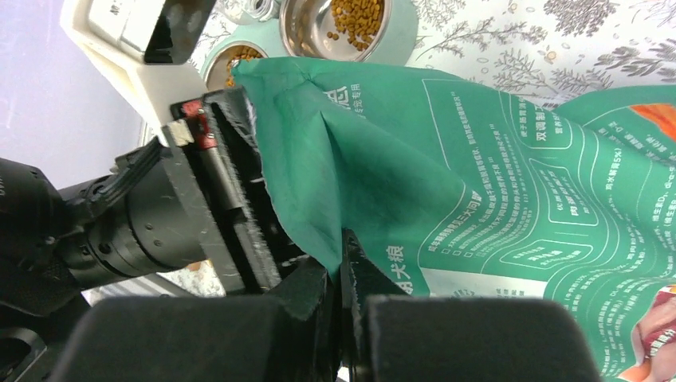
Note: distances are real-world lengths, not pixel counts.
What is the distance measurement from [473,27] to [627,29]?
13.6cm

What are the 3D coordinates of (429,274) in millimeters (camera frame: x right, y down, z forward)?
(42, 38, 164)

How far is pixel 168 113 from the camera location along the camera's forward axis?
5.36 inches

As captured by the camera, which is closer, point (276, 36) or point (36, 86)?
point (276, 36)

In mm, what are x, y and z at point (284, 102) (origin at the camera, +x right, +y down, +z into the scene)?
(-25, -40, 149)

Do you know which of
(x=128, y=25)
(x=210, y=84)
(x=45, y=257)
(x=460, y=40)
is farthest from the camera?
(x=210, y=84)

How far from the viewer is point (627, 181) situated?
0.223 metres

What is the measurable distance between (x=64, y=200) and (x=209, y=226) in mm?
79

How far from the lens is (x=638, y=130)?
261 mm

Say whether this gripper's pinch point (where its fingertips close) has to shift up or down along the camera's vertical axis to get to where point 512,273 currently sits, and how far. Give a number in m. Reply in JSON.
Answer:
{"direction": "down", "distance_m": 0.023}

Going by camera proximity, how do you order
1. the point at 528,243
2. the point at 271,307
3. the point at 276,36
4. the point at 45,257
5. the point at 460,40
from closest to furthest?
the point at 271,307 → the point at 45,257 → the point at 528,243 → the point at 460,40 → the point at 276,36

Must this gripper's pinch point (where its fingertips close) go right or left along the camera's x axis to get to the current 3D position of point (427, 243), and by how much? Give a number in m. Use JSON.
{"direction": "right", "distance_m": 0.042}

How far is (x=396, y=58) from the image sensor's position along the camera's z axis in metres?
0.387

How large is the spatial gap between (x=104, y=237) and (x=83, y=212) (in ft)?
0.047

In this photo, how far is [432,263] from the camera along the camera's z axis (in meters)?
0.166

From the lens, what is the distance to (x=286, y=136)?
0.137 meters

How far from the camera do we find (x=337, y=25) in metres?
0.415

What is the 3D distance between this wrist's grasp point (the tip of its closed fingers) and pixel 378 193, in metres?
0.026

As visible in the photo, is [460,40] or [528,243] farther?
[460,40]

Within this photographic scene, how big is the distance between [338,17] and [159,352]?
444mm

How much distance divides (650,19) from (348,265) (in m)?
0.392

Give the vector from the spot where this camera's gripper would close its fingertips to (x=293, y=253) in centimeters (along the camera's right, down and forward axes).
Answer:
(-2.1, 0.8, 0.6)

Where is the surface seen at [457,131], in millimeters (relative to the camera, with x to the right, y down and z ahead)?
(62, -33, 182)

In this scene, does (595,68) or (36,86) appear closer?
(595,68)

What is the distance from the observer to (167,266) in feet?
0.556

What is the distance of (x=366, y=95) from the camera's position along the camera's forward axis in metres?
0.167

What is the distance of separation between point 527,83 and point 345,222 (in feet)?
1.002
